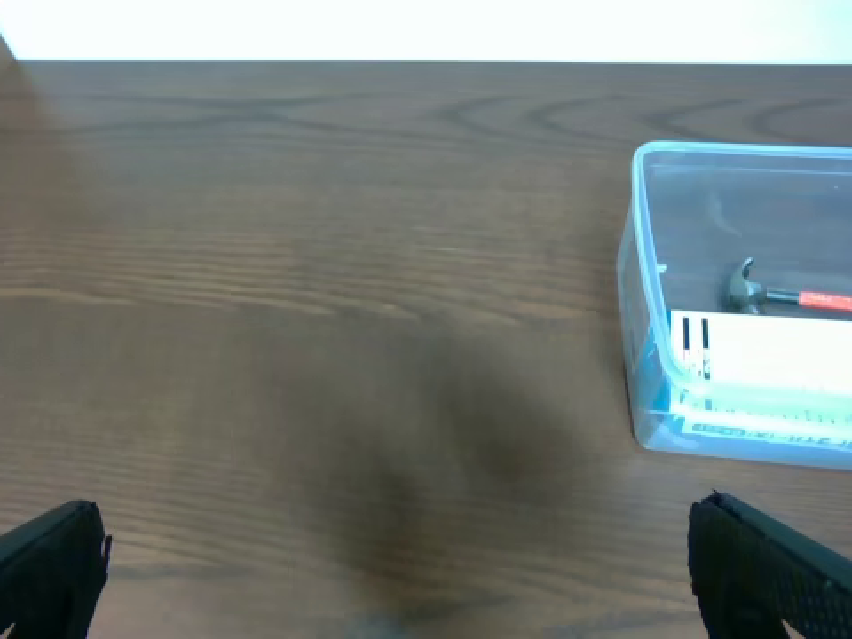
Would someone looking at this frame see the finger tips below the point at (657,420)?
Yes.
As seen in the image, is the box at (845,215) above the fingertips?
Yes.
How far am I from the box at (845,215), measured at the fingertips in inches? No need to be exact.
17in.
